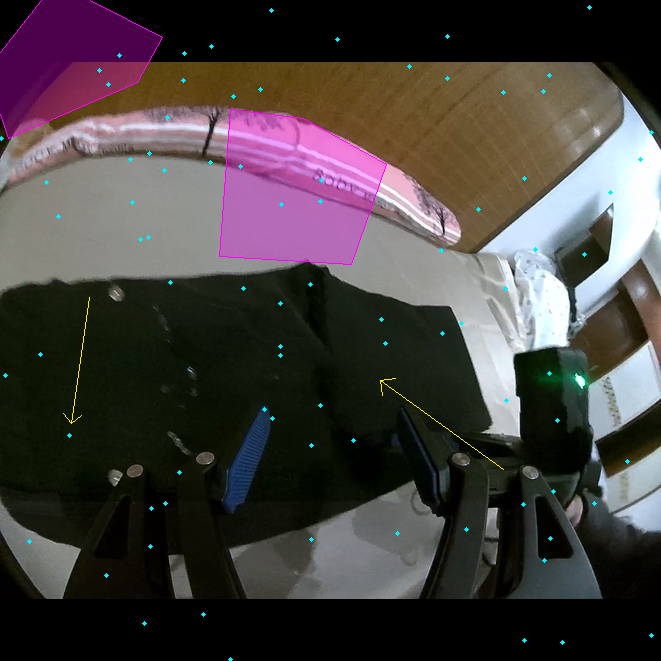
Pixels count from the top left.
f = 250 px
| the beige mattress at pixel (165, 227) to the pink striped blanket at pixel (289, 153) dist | 24.0 cm. |
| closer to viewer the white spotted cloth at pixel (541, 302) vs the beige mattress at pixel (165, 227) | The beige mattress. |
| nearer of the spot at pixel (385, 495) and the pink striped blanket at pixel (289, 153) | The spot at pixel (385, 495). |
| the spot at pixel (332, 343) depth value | 25.3 cm. |
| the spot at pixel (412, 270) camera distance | 46.2 cm. |
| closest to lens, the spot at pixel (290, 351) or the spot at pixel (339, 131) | The spot at pixel (290, 351). |
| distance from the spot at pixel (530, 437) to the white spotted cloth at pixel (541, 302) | 116.6 cm. |
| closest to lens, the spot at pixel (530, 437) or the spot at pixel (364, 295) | The spot at pixel (530, 437). |
